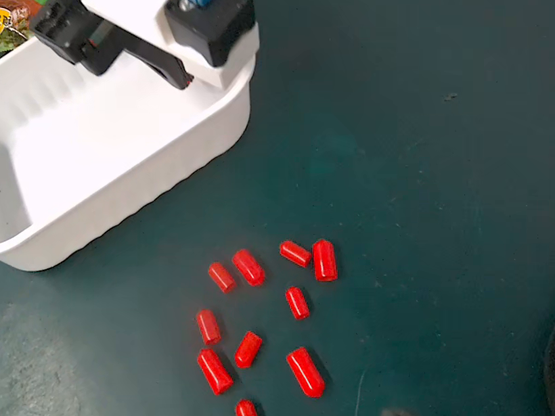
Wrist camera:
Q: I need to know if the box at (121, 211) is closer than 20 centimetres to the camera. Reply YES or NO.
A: NO
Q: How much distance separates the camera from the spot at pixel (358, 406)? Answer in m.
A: 0.284
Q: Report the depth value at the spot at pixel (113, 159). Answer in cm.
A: 36.5
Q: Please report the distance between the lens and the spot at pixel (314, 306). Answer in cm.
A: 31.0
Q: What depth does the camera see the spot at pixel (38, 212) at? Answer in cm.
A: 34.3
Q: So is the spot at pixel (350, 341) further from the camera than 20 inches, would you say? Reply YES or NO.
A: NO
